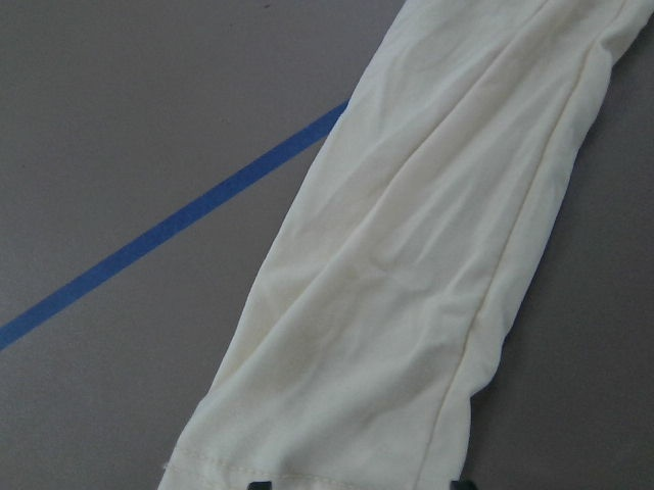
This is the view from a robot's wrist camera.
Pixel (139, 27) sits 26.3 centimetres from the camera.
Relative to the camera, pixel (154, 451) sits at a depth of 19.0 centimetres.
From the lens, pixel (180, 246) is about 21.6 centimetres away.
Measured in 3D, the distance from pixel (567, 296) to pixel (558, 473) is 6.3 centimetres.
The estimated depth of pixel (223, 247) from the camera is 21.2 centimetres.
